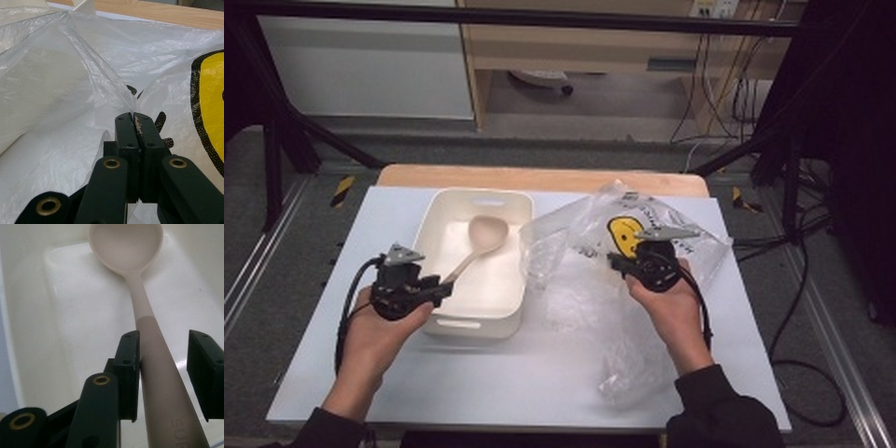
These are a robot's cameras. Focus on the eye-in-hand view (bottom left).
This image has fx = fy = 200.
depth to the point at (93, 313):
225 mm
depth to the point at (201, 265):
239 mm
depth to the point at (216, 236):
206 mm
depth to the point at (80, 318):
222 mm
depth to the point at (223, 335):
206 mm
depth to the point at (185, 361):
195 mm
